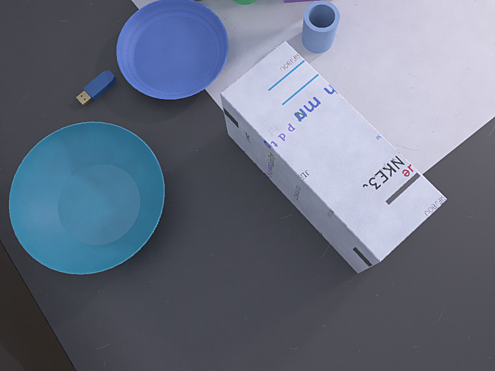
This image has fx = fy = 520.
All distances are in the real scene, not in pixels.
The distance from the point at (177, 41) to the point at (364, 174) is 27 cm.
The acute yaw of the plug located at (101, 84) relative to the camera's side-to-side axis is 43 deg.
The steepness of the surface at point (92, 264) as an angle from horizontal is 49 deg.
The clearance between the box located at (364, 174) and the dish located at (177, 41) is 5 cm.
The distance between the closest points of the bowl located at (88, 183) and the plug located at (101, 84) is 5 cm.
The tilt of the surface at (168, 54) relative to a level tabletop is 0 deg.
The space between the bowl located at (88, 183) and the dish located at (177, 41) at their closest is 5 cm.
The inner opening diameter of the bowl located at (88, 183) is 15 cm.
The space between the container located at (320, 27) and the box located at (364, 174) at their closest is 5 cm.
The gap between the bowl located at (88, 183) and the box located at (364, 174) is 8 cm.
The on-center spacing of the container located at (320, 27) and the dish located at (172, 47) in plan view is 16 cm.
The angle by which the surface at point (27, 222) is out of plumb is 37 deg.
